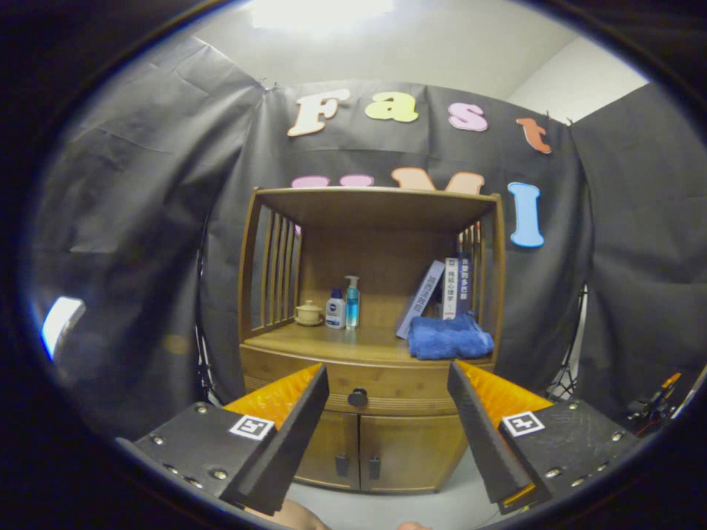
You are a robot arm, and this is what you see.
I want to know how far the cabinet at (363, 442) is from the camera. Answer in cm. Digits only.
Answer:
41.3
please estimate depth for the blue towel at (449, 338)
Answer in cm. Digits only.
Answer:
42.6
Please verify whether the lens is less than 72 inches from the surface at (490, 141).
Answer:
Yes
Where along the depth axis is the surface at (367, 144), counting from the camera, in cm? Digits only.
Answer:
87.4
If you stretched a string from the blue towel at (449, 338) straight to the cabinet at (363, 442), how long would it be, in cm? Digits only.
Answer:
35.2
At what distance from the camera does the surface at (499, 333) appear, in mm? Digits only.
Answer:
396
